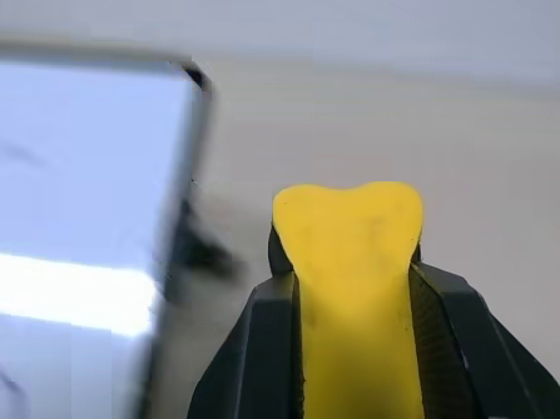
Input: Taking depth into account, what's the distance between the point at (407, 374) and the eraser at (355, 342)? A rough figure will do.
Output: Approx. 11 mm.
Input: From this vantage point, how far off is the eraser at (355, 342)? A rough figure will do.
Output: Approx. 91 mm.
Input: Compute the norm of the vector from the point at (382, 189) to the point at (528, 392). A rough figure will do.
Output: Approx. 59 mm.
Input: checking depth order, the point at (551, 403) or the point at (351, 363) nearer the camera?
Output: The point at (551, 403).
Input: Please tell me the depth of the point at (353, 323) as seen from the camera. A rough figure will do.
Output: Approx. 93 mm.
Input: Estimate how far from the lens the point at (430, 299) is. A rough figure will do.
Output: Approx. 80 mm.
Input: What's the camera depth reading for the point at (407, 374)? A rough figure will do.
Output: Approx. 87 mm.
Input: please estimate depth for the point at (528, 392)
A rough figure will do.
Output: Approx. 62 mm.
